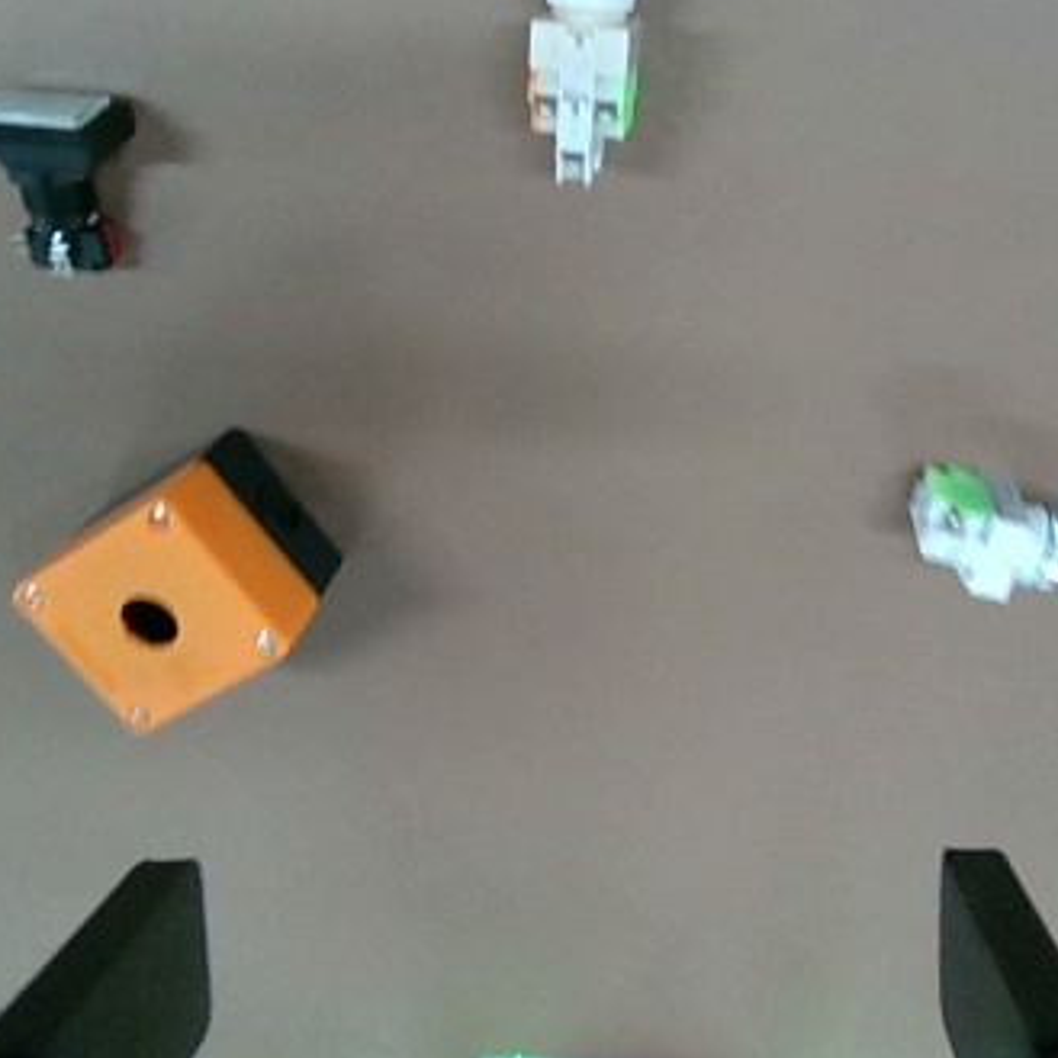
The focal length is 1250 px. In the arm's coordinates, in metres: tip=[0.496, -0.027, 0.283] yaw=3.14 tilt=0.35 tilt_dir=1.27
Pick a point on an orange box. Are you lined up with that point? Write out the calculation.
Orange box: at (175, 583)
Spot straight below the gripper: (716, 238)
Error right in the picture ≈ -0.185 m
Error up in the picture ≈ -0.105 m
Picture right, in the arm's axes = (cos(yaw), sin(yaw)) = (cos(3.14), sin(3.14)) = (-1.000, 0.002)
Picture up, in the arm's axes = (-sin(yaw), cos(yaw)) = (-0.002, -1.000)
Move = error right · picture right + error up · picture up = -0.185 · (-1.000, 0.002) + (-0.105) · (-0.002, -1.000) = (0.185, 0.105) m
Target = tip + move = (0.496, -0.027) + (0.185, 0.105) = (0.681, 0.078) m
Length of the move = √(0.185² + 0.105²) = 0.213 m
Lined up (within 0.02 m)? 0.213 ≥ 0.02, so no
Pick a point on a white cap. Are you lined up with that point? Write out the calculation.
White cap: at (43, 143)
Spot straight below the gripper: (716, 238)
Error right in the picture ≈ -0.219 m
Error up in the picture ≈ 0.042 m
Picture right, in the arm's axes = (cos(yaw), sin(yaw)) = (cos(3.14), sin(3.14)) = (-1.000, 0.002)
Picture up, in the arm's axes = (-sin(yaw), cos(yaw)) = (-0.002, -1.000)
Move = error right · picture right + error up · picture up = -0.219 · (-1.000, 0.002) + 0.042 · (-0.002, -1.000) = (0.219, -0.042) m
Target = tip + move = (0.496, -0.027) + (0.219, -0.042) = (0.715, -0.069) m
Length of the move = √(0.219² + (-0.042)²) = 0.223 m
Lined up (within 0.02 m)? 0.223 ≥ 0.02, so no
